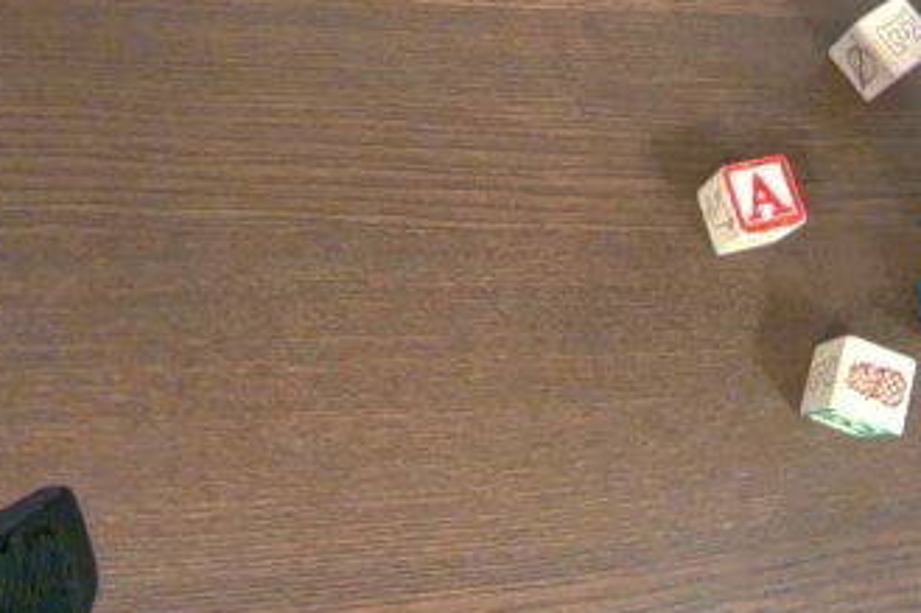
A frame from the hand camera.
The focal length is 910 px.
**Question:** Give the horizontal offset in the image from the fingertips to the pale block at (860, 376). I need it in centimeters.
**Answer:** 12.4 cm to the right

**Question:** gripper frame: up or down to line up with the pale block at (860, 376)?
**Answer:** down

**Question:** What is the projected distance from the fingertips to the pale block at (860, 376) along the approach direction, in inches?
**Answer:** ~8.6 in

